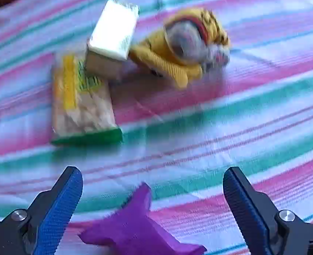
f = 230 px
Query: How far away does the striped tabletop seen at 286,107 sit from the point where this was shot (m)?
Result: 0.159 m
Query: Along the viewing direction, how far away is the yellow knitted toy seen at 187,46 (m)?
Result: 0.142 m
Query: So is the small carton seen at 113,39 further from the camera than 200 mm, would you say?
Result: Nope
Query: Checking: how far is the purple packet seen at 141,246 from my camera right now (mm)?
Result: 122 mm
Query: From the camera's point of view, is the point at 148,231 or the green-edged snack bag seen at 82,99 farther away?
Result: The green-edged snack bag seen at 82,99
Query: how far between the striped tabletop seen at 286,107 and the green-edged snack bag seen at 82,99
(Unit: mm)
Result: 165 mm
